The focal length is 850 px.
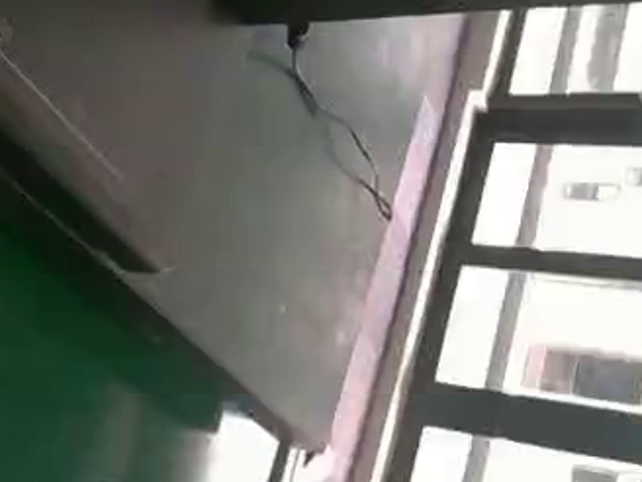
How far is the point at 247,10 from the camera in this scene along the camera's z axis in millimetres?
480

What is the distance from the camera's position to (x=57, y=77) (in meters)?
0.356

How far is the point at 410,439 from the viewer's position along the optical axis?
2862 millimetres

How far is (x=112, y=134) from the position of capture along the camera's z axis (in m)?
0.393
